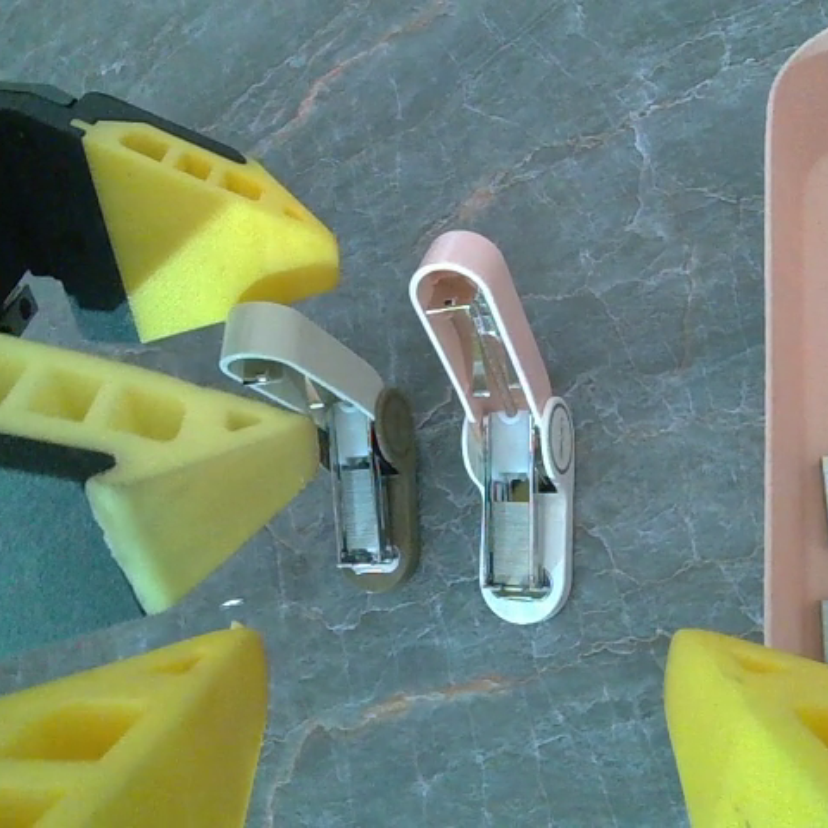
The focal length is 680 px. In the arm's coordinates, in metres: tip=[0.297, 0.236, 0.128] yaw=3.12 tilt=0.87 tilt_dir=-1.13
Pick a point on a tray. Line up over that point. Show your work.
Tray: pixel (802, 347)
Where the gripper would land: (651, 638)
Gap right in the picture: about 0.049 m
Gap up in the picture: about 0.077 m
Picture right, in the arm's axes = (cos(yaw), sin(yaw)) = (cos(3.12), sin(3.12)) = (-1.000, 0.022)
Picture up, in the arm's axes = (-sin(yaw), cos(yaw)) = (-0.022, -1.000)
Move = gap right * picture right + gap up * picture up = 0.049 * (-1.000, 0.022) + 0.077 * (-0.022, -1.000) = (-0.051, -0.076) m
Goal = tip + move = (0.297, 0.236) + (-0.051, -0.076) = (0.246, 0.160) m
Length of the move = sqrt((-0.051)^2 + (-0.076)^2) = 0.092 m
Already lined up (within 0.02 m)? 0.092 >= 0.02, so no
